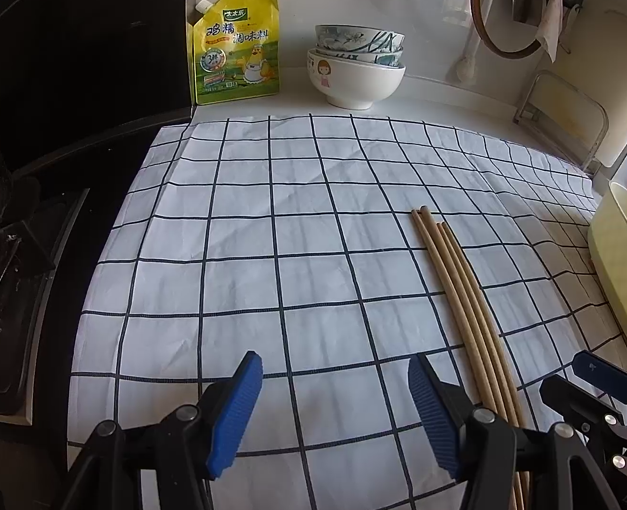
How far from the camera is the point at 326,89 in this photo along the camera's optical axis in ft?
1.135

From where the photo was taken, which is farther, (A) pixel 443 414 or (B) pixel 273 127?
(B) pixel 273 127

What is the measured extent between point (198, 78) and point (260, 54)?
0.310 feet

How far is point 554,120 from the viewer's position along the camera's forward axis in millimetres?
417

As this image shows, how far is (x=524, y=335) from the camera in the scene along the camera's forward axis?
0.162 meters

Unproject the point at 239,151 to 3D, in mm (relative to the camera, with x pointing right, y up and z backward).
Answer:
(-74, 102, -268)

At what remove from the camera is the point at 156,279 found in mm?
167

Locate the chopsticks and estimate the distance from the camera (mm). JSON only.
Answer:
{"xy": [460, 288], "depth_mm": 180}

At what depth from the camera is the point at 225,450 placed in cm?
6.7

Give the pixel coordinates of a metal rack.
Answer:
(565,116)

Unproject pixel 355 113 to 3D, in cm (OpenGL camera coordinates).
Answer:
(5.5, 20.2, -37.6)

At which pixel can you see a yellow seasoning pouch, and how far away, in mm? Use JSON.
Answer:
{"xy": [236, 49], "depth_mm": 338}

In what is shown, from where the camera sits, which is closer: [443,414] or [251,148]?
[443,414]

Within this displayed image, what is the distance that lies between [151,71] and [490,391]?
1.556ft

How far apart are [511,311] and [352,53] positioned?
328 mm

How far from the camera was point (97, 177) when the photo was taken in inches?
10.00

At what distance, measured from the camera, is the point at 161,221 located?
194 mm

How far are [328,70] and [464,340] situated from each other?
33.6 centimetres

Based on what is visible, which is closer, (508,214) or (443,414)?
(443,414)

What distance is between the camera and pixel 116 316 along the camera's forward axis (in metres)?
0.143
